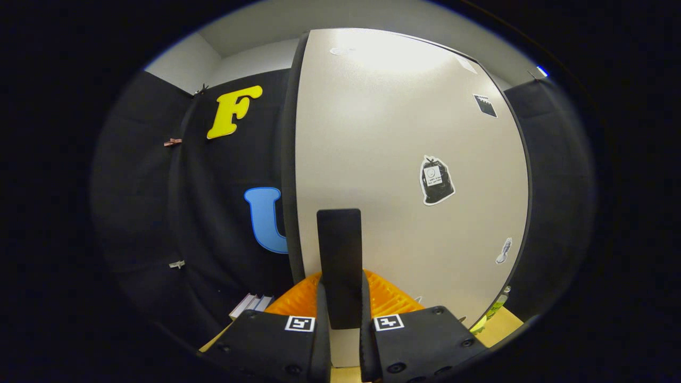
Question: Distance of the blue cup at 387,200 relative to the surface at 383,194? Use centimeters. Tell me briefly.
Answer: I'd need a view that shows the blue cup, and this one doesn't.

